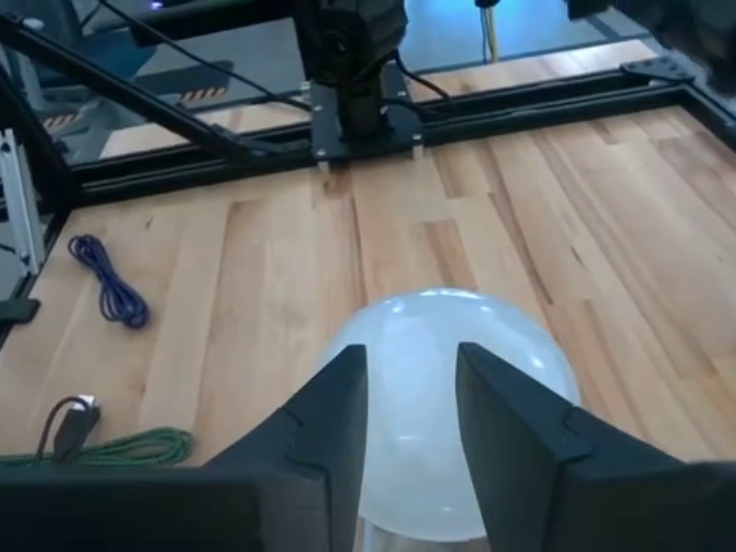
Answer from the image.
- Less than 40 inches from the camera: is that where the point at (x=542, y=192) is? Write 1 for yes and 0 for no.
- 1
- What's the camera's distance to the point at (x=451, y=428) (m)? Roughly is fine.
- around 0.15 meters
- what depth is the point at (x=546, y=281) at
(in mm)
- around 411 millimeters
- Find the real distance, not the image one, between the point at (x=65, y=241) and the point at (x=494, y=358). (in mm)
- around 571 millimeters
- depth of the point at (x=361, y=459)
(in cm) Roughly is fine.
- around 8 centimeters
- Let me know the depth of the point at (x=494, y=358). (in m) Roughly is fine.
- around 0.10 meters
